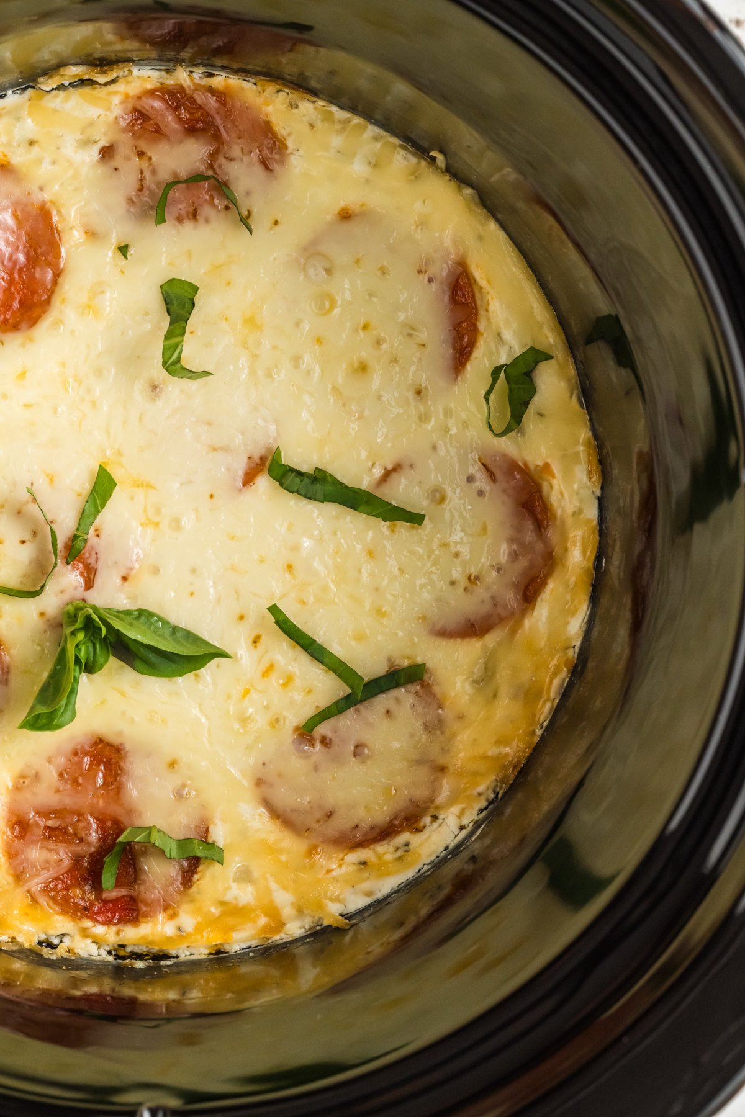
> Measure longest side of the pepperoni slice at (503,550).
4 centimetres
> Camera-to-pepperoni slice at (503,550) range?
31 centimetres
